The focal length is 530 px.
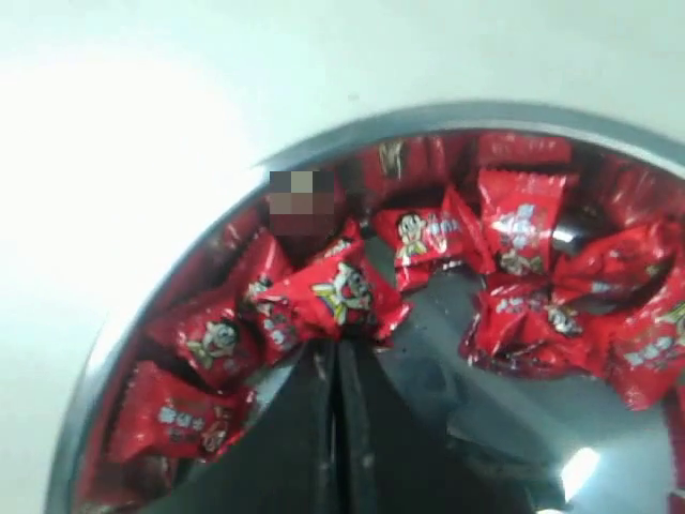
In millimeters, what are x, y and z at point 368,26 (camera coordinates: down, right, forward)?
(-76, 10, 195)

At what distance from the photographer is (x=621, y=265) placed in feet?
0.494

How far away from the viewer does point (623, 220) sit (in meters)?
0.153

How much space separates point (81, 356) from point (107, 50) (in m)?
0.117

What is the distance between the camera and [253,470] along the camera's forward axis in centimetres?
6.8

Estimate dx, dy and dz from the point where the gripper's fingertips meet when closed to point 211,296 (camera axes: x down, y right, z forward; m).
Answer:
(-0.013, -0.038, 0.037)

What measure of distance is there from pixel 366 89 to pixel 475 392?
0.358 ft

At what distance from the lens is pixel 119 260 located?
0.629ft

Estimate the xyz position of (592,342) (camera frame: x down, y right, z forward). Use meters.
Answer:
(0.030, 0.071, 0.149)

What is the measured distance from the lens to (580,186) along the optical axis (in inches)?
6.06

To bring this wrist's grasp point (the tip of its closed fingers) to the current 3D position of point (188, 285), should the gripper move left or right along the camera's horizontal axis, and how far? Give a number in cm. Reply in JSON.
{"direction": "left", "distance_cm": 4.4}

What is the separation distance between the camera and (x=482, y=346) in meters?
0.159

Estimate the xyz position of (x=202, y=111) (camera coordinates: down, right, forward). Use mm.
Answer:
(-46, -52, 199)

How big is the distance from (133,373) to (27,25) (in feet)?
0.521

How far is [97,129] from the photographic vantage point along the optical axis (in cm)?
20.3

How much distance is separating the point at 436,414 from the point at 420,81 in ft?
0.369

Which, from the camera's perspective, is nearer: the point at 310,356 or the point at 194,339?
the point at 310,356

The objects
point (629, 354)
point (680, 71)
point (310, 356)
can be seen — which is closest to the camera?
point (310, 356)

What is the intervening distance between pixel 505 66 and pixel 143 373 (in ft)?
0.501

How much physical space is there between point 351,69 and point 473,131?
6.6 cm

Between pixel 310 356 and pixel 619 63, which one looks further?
pixel 619 63

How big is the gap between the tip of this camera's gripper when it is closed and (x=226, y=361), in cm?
5.2

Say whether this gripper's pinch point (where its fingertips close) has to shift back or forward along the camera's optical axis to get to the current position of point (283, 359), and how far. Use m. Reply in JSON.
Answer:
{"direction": "forward", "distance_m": 0.047}

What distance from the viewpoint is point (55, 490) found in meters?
0.137

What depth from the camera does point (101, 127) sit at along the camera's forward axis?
0.203 meters

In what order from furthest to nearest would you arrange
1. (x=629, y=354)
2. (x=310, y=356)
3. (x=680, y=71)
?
(x=680, y=71) > (x=629, y=354) > (x=310, y=356)

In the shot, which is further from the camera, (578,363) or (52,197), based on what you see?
(52,197)
